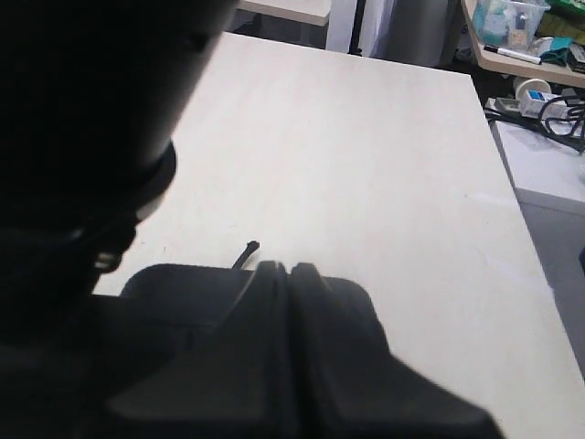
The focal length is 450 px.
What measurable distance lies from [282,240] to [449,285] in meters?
0.16

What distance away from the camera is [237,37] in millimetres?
868

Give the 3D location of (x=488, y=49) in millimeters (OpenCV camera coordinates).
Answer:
(612, -462, 1405)

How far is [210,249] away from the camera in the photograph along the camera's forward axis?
17.08 inches

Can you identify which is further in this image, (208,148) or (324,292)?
(208,148)

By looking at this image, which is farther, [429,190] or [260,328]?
[429,190]

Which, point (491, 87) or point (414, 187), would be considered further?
point (491, 87)

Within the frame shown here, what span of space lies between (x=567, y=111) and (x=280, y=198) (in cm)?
99.1

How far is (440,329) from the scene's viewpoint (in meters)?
0.39

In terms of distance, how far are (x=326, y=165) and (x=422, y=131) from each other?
0.18 meters

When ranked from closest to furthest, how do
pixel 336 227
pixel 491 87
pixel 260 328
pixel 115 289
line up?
pixel 260 328 → pixel 115 289 → pixel 336 227 → pixel 491 87

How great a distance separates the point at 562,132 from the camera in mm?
1101

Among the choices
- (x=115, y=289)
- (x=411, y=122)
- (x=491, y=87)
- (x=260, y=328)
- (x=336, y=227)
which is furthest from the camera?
(x=491, y=87)

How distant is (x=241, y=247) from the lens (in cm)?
43.9

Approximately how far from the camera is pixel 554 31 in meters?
1.44

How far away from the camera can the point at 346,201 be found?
1.667 feet

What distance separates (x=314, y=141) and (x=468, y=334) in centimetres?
31.3

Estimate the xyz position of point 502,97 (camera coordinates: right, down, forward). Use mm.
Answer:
(629, -302, 1349)

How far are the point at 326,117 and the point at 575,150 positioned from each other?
70.9 centimetres

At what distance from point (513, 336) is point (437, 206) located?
6.72 inches

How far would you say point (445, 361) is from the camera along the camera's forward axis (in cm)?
36.1

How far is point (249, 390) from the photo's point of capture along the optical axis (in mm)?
60

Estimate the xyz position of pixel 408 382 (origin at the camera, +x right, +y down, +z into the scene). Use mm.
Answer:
(16, 26, 63)
